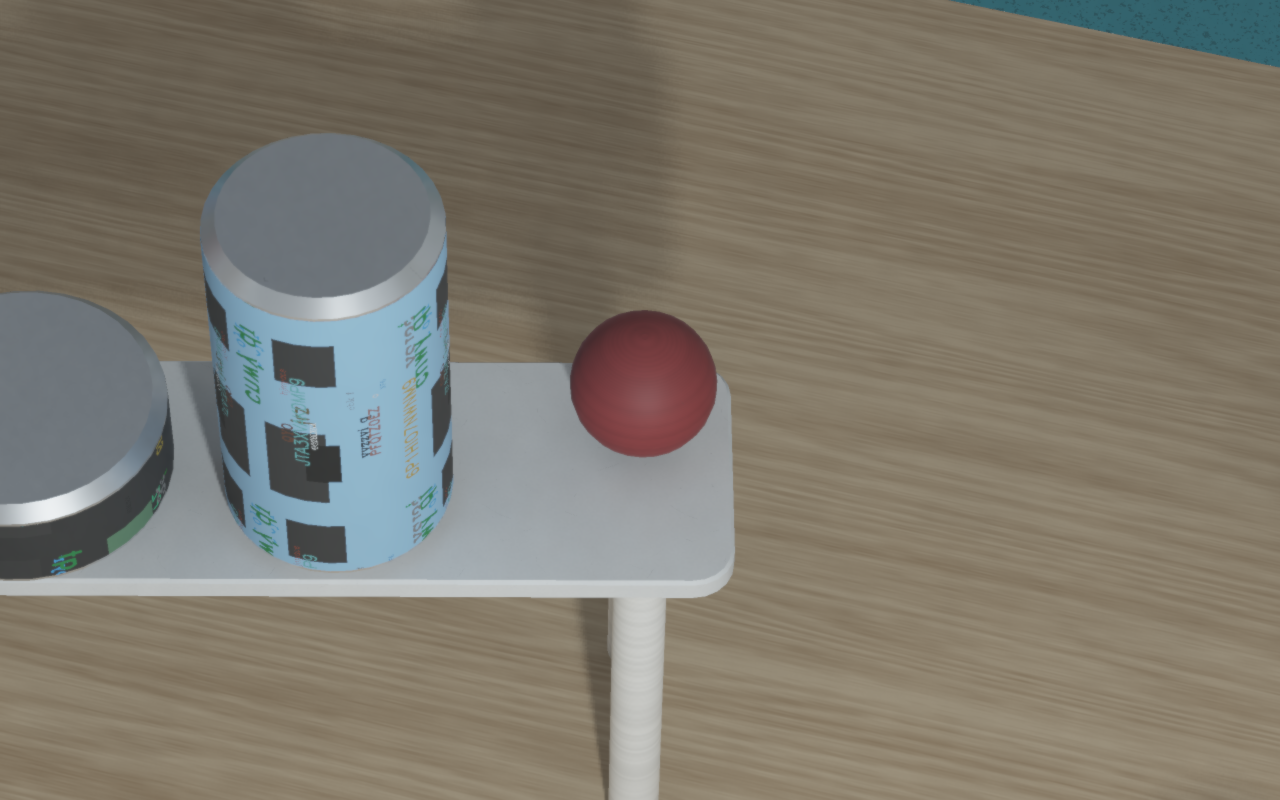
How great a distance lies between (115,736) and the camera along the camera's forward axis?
4.401 feet

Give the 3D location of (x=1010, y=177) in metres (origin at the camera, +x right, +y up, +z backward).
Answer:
(0.131, 0.078, -1.494)

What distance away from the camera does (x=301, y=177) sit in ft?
3.751

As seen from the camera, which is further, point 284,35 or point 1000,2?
point 1000,2

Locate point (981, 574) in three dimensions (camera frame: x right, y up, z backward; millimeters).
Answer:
(112, -57, -1386)

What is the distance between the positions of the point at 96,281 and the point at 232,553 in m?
0.265

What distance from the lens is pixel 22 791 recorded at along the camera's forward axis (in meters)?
1.328

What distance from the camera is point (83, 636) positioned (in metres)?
1.365

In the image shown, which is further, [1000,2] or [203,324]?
[1000,2]

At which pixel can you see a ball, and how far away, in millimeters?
(643,383), 1208 millimeters

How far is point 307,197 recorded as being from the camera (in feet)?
3.737

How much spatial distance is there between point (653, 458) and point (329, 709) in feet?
0.560

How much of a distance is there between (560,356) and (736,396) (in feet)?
0.203

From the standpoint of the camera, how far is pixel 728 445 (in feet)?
4.080

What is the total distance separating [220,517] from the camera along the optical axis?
1224 millimetres

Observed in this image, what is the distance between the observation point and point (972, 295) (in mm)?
1460

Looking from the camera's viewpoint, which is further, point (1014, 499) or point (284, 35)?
point (284, 35)

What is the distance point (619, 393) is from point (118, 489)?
5.69 inches
